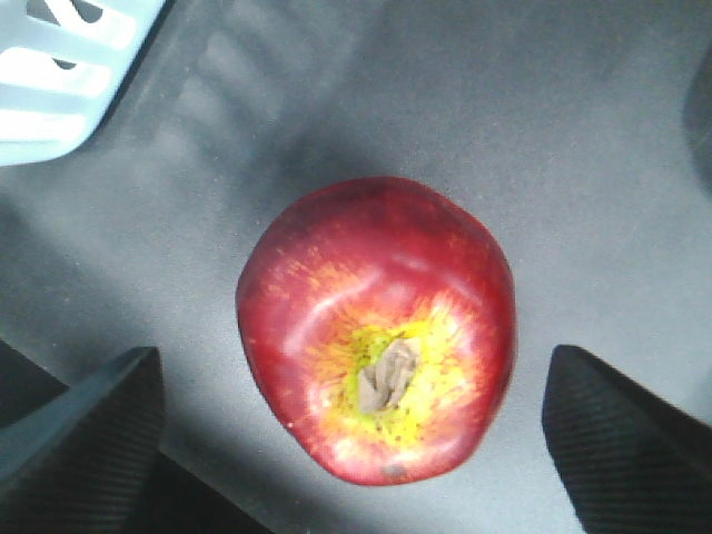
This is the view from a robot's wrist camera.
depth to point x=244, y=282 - 5.8 inches
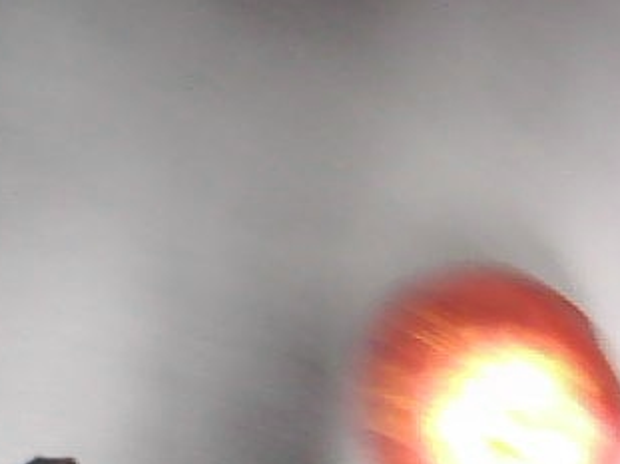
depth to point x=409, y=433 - 9.3 inches
